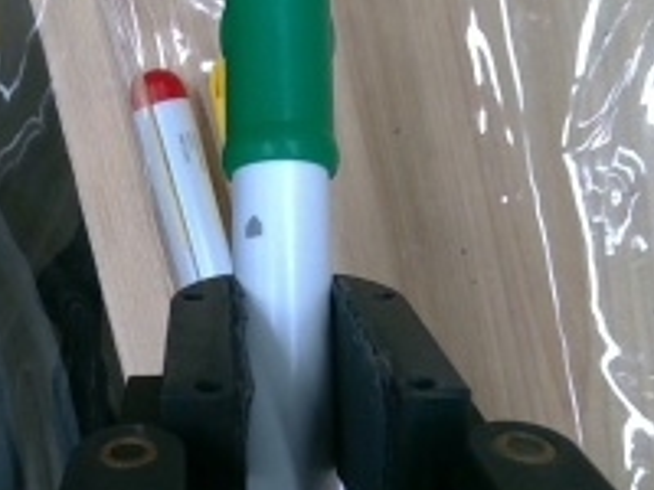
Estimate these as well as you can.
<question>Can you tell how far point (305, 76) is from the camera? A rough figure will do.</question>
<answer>115 millimetres</answer>
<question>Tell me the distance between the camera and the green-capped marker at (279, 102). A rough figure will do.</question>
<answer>113 millimetres</answer>
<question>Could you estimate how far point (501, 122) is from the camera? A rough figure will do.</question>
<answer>195 millimetres</answer>
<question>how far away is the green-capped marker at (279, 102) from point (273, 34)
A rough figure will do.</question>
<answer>12 millimetres</answer>
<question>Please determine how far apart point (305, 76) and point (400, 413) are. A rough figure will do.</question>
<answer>60 millimetres</answer>
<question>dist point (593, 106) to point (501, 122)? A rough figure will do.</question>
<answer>23 millimetres</answer>
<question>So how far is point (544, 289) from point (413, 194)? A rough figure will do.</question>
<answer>42 millimetres</answer>
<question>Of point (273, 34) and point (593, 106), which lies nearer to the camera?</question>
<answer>point (273, 34)</answer>
